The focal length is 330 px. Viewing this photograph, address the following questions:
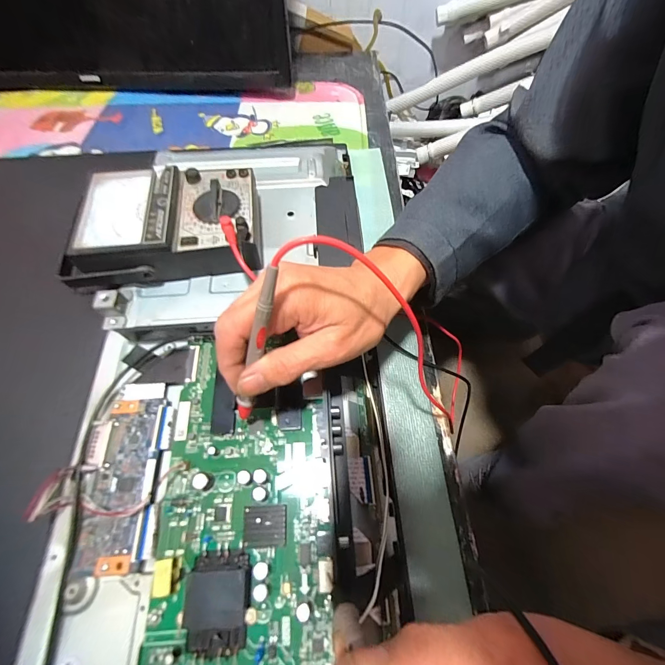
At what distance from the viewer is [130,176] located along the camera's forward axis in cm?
33.9

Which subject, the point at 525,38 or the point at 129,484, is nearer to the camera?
the point at 129,484

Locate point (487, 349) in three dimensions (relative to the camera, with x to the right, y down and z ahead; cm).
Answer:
(31.2, 3.5, 65.9)

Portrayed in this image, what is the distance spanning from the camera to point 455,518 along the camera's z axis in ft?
0.92

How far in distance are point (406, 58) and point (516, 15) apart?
0.21 meters

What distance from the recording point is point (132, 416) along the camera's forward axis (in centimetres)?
26.7

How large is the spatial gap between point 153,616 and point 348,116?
0.62 m

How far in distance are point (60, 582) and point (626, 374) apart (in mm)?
400

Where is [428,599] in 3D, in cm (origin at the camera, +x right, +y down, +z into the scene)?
(7.3, 20.3, 24.9)

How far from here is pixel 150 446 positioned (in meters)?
0.26

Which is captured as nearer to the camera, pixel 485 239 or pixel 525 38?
pixel 485 239

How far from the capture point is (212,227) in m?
0.32

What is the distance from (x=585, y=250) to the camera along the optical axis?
36.1 cm

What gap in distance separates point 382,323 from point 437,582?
0.21 m

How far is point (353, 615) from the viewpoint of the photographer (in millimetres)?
167

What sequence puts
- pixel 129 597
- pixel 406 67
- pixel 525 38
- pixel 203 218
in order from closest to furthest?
pixel 129 597 → pixel 203 218 → pixel 525 38 → pixel 406 67

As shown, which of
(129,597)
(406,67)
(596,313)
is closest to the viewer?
(129,597)

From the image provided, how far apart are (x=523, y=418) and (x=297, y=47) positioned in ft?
2.66

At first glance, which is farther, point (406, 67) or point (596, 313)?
point (406, 67)

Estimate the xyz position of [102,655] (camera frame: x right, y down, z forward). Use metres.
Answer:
(-0.145, 0.205, 0.208)

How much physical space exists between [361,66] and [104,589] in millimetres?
801

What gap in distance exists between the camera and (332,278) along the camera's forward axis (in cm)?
21.3

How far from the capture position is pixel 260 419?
26.4 cm
